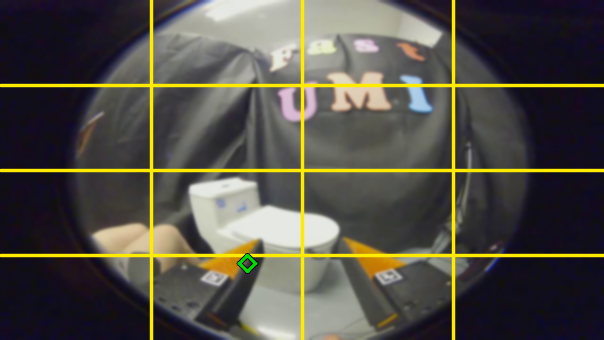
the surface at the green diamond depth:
9.2 cm.
